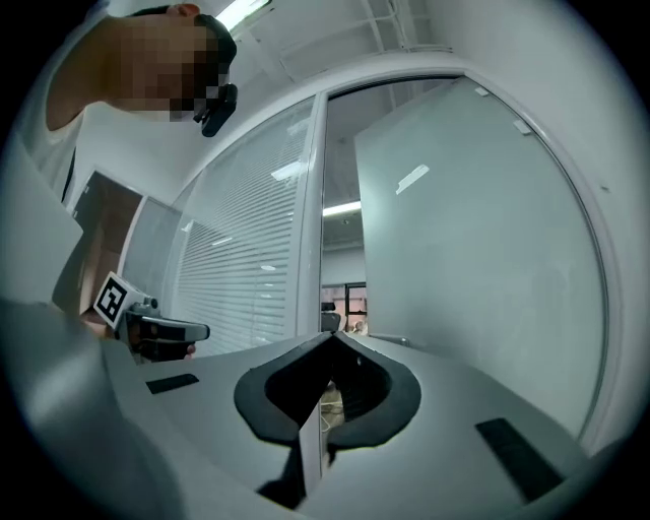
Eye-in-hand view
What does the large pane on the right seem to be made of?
Frosted glass
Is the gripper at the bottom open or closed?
It looks open
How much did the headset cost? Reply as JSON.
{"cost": null, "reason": "can't tell from the photo"}
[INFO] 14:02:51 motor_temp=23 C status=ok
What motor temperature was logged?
23 C
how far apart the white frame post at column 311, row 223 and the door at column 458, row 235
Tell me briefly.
Roughly 37.7 centimeters.
